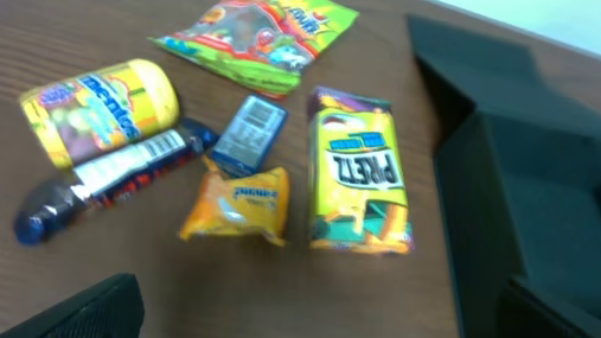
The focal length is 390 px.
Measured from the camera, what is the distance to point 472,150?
31.8cm

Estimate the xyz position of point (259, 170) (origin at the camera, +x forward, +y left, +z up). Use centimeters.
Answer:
(30.9, 3.3, -0.1)

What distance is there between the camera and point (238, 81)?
1.170ft

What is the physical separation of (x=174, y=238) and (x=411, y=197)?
8.17 inches

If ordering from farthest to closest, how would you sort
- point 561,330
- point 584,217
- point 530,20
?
1. point 530,20
2. point 584,217
3. point 561,330

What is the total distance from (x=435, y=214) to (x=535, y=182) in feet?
0.46

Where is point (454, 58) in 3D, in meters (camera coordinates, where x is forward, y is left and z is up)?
(0.485, -0.200, 0.143)

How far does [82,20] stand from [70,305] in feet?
1.23

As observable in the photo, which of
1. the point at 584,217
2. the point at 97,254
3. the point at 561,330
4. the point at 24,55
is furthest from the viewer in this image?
the point at 584,217

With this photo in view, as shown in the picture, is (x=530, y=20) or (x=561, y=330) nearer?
(x=561, y=330)

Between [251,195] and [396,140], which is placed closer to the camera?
[251,195]

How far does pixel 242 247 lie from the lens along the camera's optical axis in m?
0.29

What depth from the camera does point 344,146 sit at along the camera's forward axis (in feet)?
1.06

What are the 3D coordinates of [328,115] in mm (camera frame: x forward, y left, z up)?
(335, -25, 47)

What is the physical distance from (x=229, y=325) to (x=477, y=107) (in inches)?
10.29

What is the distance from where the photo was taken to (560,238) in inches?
14.49

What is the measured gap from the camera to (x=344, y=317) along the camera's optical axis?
283mm

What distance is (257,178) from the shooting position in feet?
0.95

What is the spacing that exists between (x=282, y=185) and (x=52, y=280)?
0.536ft

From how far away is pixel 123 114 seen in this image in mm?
272

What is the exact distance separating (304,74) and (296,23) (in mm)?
54

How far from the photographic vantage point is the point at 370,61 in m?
0.44

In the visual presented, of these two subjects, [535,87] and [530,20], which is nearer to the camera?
[535,87]
